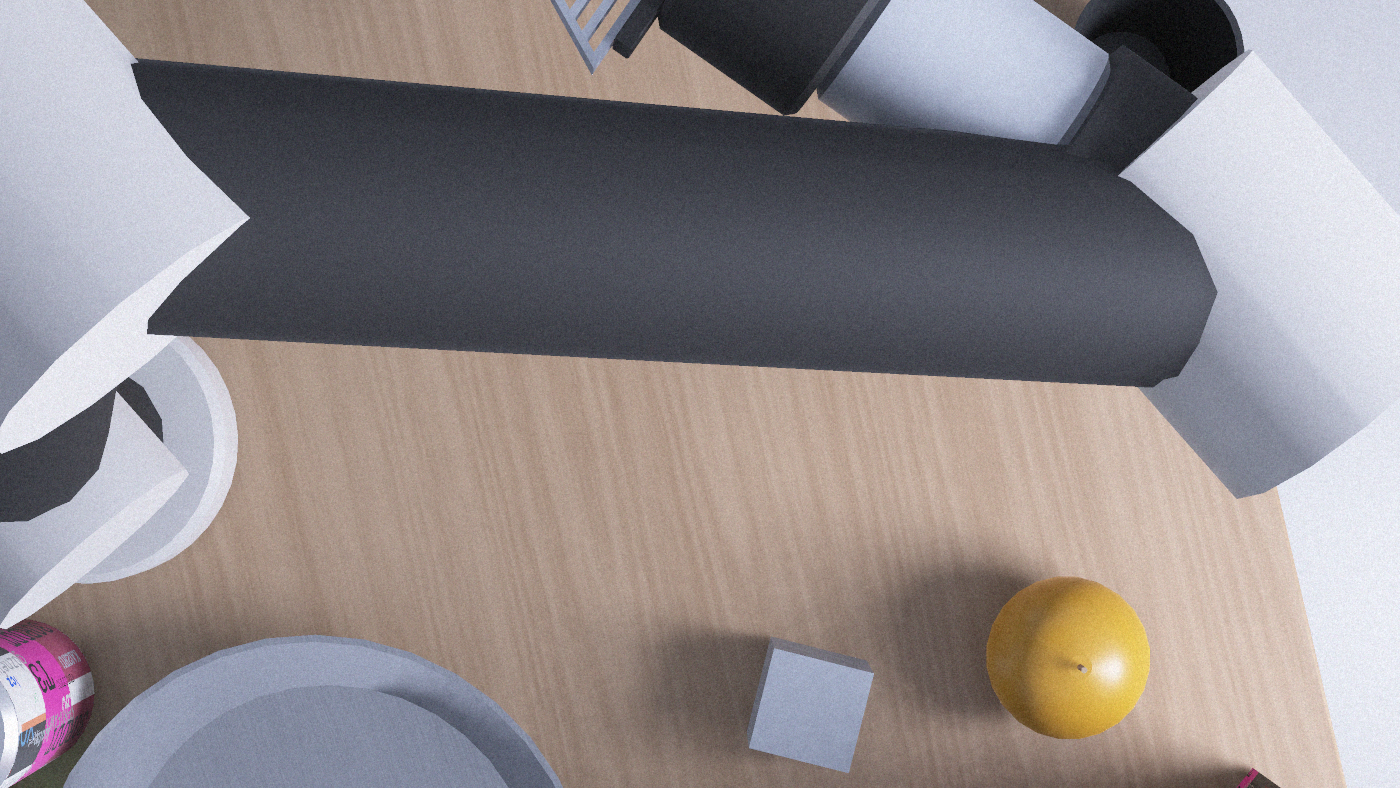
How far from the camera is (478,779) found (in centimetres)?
101.6

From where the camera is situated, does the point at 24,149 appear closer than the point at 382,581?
Yes

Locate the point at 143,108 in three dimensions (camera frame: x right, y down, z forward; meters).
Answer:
(-0.137, -0.070, 0.564)

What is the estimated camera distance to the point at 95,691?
1019 millimetres

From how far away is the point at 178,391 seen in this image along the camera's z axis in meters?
0.983

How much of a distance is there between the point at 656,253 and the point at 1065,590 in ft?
1.385

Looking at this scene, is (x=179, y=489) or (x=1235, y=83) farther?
(x=179, y=489)

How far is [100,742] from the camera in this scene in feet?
3.198

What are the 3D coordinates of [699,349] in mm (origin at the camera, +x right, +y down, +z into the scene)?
(0, -12, 626)

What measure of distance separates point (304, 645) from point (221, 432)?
0.323 feet

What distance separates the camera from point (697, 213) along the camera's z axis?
0.605 meters

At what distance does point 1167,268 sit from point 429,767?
48.9 cm

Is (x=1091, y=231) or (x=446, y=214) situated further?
(x=1091, y=231)

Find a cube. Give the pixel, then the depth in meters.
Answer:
(809,704), 0.976 meters

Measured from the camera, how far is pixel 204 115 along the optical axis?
57.1 centimetres

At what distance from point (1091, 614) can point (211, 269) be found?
1.635ft

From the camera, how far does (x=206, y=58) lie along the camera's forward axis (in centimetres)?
101.7

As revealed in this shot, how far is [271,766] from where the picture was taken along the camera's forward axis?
3.332 ft
